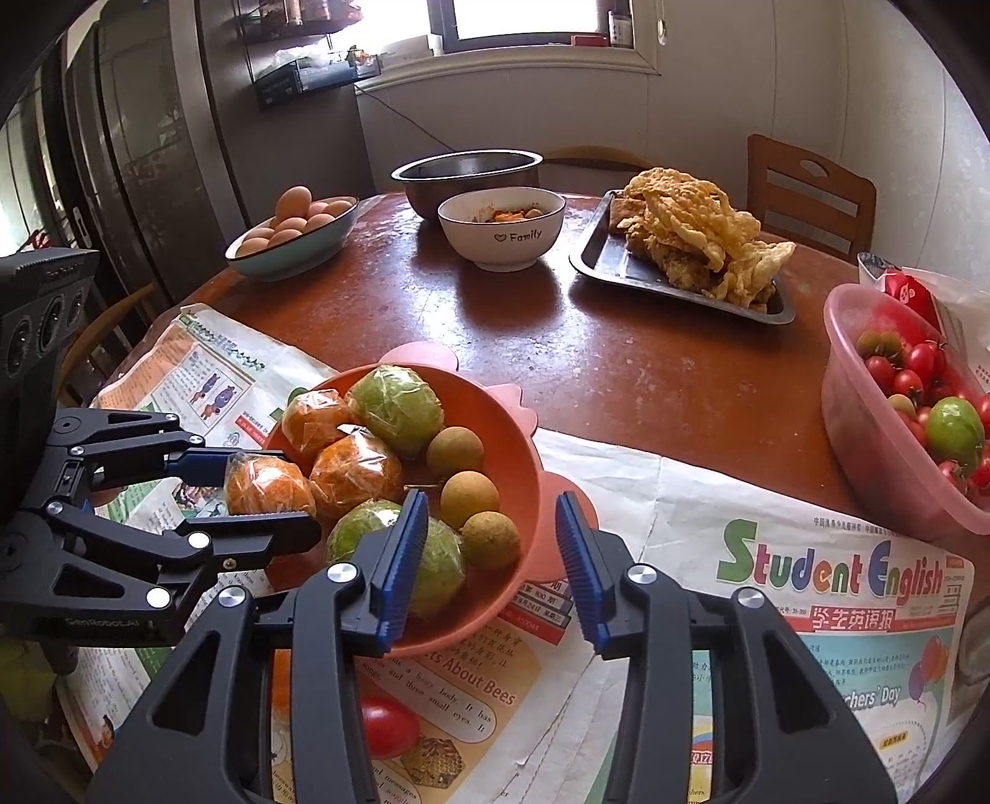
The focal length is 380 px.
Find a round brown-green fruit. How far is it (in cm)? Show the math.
Location: (489, 537)
Opposite edges: (462, 542), (519, 539)
Size in the image = √((519 - 462)² + (542 - 539)²) = 57 px
Real size ≈ 2.2 cm
Distance from the camera = focal length × real size / size in the image = 380 × 2.2 / 57 = 14.7 cm
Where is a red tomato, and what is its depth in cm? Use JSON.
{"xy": [390, 721], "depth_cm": 9.5}
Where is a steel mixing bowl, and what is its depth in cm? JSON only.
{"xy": [434, 180], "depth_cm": 34.8}
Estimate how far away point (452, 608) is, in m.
0.128
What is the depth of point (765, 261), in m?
0.241
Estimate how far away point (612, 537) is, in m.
0.093
